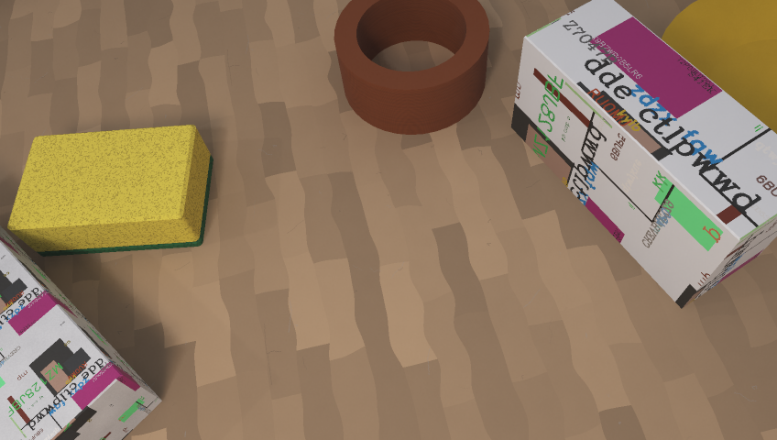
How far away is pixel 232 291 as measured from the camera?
408mm

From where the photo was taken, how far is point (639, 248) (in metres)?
0.387

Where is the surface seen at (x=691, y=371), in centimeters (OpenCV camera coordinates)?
(17.0, 8.5, 36.2)

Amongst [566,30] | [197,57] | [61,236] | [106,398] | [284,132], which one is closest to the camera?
[106,398]

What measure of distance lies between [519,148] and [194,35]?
0.280m

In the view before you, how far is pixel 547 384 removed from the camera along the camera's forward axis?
0.364 meters

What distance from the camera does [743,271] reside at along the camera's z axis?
0.388m

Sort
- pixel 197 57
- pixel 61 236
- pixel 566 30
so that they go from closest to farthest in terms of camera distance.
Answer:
pixel 566 30 → pixel 61 236 → pixel 197 57

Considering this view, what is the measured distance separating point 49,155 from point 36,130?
0.269 feet

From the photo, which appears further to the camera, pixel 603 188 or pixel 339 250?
pixel 339 250

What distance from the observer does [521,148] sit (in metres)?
0.445

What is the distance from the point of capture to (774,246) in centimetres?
39.5

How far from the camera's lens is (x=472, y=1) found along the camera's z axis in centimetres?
45.2

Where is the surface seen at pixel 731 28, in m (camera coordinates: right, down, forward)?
(0.252, -0.140, 0.472)

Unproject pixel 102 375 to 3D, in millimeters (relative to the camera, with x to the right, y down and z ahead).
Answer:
(-147, 80, 330)

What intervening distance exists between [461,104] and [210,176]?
182 mm

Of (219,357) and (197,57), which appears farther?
(197,57)

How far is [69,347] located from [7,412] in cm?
4.1

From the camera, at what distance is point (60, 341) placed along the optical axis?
1.118ft

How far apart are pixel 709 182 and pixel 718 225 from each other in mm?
23

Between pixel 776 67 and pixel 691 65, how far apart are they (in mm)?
149

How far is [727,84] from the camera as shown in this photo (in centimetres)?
45.3

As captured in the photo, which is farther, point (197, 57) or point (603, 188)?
point (197, 57)
